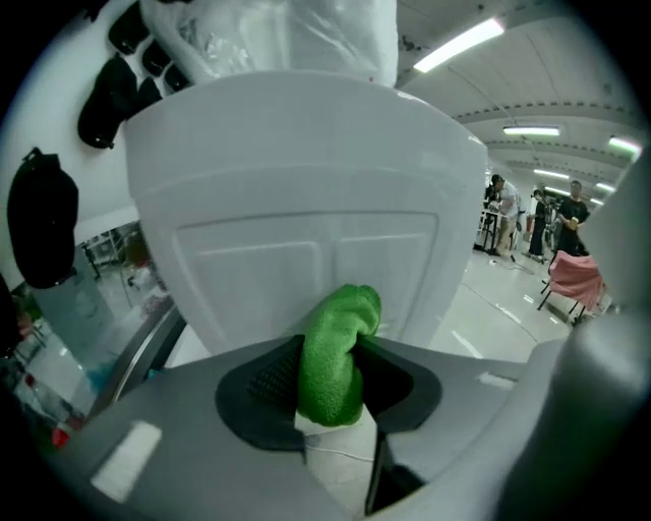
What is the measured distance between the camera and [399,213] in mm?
87

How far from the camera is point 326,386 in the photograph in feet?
0.223

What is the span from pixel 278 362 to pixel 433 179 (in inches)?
5.52

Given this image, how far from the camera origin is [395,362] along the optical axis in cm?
5.5

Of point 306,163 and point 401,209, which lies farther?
point 401,209

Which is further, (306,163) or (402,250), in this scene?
(402,250)

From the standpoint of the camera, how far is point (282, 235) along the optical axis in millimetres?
78

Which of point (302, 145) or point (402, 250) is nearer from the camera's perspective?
point (302, 145)

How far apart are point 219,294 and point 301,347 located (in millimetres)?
62

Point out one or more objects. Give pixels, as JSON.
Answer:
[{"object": "water dispenser", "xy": [305, 173]}]

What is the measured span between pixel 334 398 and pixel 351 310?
53 millimetres

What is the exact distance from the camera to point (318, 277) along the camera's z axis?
0.094 metres

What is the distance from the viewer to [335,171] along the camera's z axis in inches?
2.74

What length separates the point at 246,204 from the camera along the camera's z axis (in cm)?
6.7

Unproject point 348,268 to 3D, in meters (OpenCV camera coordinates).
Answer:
(0.014, 0.005, 0.096)

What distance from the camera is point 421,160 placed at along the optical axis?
0.075 metres

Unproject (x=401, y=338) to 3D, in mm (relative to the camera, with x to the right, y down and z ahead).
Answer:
(87, 90, 156)

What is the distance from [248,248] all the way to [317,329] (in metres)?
0.061
